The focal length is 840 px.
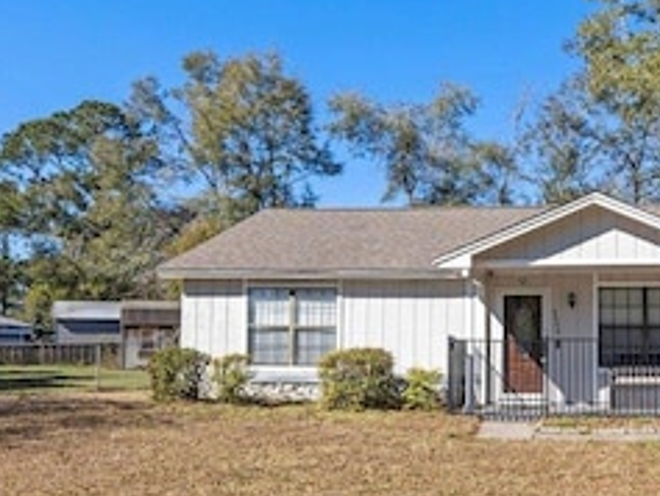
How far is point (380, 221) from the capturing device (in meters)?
19.2

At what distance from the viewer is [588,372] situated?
48.8ft

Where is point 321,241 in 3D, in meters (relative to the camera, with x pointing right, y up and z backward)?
(-0.06, 0.11, -18.09)

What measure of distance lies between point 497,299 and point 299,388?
424cm

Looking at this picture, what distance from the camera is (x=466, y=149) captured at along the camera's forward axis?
132 ft

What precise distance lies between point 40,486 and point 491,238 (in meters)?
7.98

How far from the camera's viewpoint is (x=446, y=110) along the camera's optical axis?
40.7 metres

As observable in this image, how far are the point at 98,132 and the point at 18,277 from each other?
34.2 ft

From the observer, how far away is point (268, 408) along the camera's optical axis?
16056 mm

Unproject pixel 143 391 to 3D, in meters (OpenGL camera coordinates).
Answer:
(-4.36, -3.58, -21.87)

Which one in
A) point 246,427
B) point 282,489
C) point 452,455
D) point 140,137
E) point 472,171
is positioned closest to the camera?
point 282,489

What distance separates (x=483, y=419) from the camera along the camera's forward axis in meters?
13.9

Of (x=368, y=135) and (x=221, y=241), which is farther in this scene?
(x=368, y=135)

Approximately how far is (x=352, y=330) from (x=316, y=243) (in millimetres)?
2326

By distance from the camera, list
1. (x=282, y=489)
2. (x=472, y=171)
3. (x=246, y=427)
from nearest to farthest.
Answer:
(x=282, y=489), (x=246, y=427), (x=472, y=171)

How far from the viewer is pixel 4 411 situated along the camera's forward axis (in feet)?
57.3

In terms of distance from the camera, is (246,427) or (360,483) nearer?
(360,483)

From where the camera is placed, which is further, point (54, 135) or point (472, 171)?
point (54, 135)

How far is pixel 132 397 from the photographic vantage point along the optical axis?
1975 centimetres

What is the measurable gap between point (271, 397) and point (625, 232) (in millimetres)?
7550

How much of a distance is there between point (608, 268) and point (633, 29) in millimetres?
15893

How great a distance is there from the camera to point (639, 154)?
34335 mm

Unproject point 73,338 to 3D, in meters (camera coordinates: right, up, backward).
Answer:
(-12.94, -4.97, -48.18)
